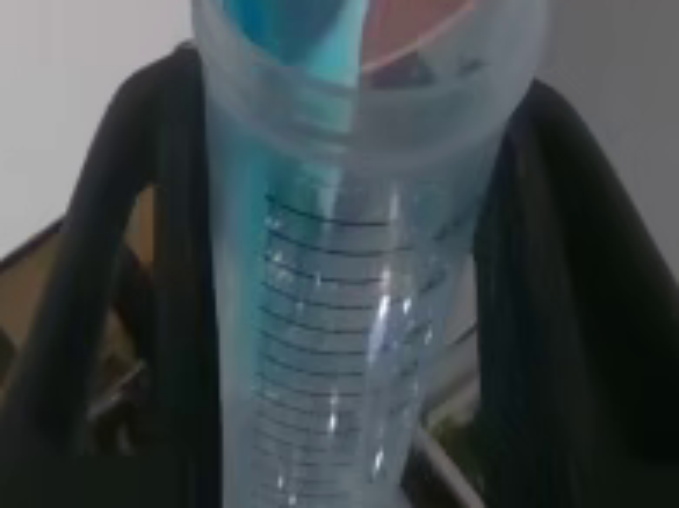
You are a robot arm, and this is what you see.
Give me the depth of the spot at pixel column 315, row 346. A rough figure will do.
About 13 cm.
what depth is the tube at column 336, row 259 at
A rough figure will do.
Looks like 11 cm.
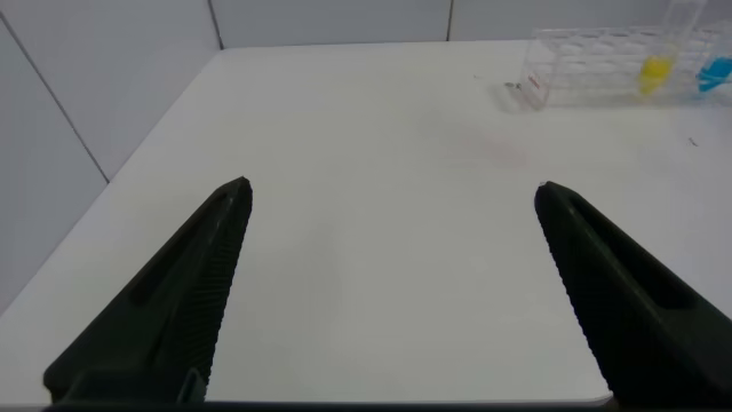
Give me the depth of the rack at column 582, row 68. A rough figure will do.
About 46 cm.
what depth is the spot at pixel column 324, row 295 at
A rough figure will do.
Looks like 26 cm.
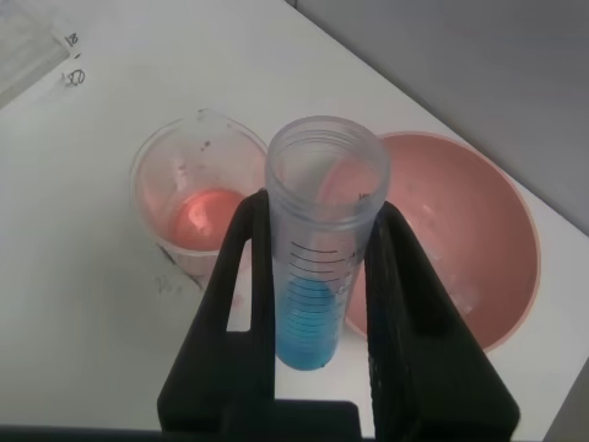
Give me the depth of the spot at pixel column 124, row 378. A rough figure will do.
About 27 cm.
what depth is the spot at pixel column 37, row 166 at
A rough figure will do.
Looks like 31 cm.
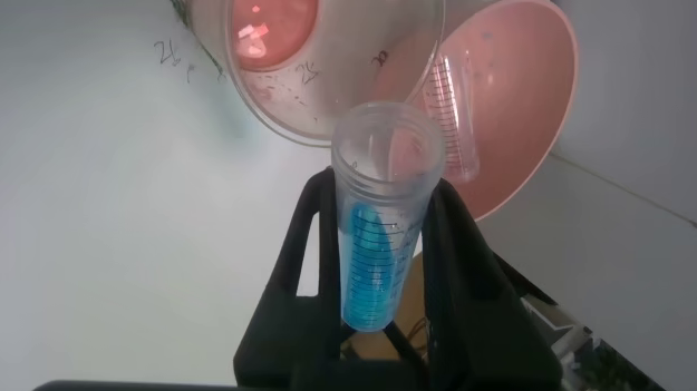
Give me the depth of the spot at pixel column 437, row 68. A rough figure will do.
About 24 cm.
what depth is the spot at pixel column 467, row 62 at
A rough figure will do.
Looks like 27 cm.
